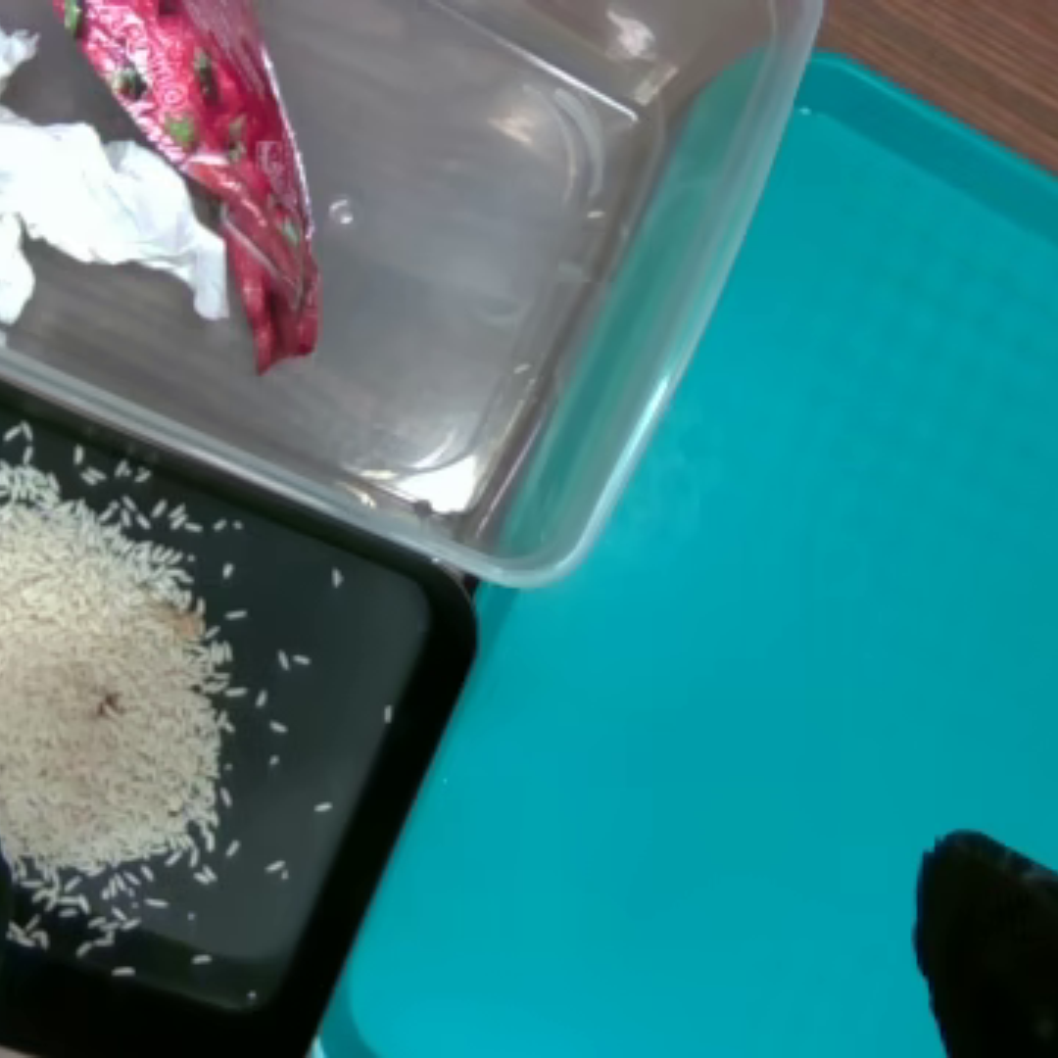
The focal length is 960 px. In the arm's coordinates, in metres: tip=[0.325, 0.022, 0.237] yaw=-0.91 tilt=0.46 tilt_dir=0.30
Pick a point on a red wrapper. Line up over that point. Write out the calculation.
Red wrapper: pixel (174, 48)
Where the gripper would land: (348, 606)
Error right in the picture ≈ -0.053 m
Error up in the picture ≈ 0.171 m
Picture right, in the arm's axes = (cos(yaw), sin(yaw)) = (cos(-0.91), sin(-0.91)) = (0.614, -0.790)
Picture up, in the arm's axes = (-sin(yaw), cos(yaw)) = (0.790, 0.614)
Move = error right × picture right + error up × picture up = -0.053 × (0.614, -0.790) + 0.171 × (0.790, 0.614) = (0.103, 0.147) m
Goal = tip + move = (0.325, 0.022) + (0.103, 0.147) = (0.428, 0.169) m
Distance to move = √(0.103² + 0.147²) = 0.179 m
Already lined up (within 0.02 m)? 0.179 ≥ 0.02, so no
